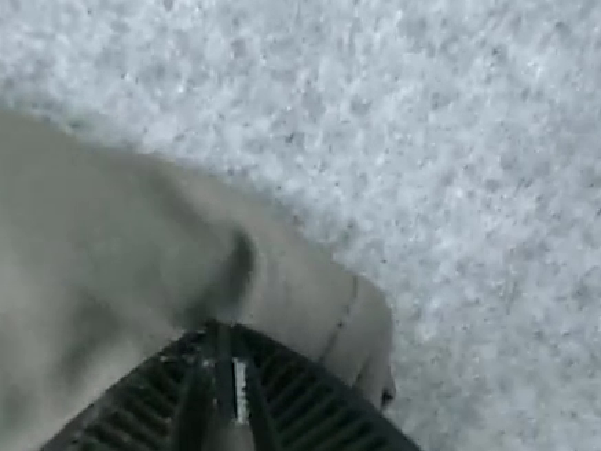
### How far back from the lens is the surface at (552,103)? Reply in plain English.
Depth: 11.4 centimeters.

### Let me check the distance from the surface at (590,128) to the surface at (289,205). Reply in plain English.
Estimated: 5.6 centimeters.

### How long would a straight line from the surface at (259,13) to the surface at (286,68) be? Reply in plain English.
I'd say 1.0 centimeters.

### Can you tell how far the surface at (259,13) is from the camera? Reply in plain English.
10.5 centimeters.

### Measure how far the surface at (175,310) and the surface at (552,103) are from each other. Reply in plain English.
Looks like 7.7 centimeters.

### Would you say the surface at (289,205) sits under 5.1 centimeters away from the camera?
no

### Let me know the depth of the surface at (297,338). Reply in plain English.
The camera is 11.6 centimeters from the surface at (297,338).

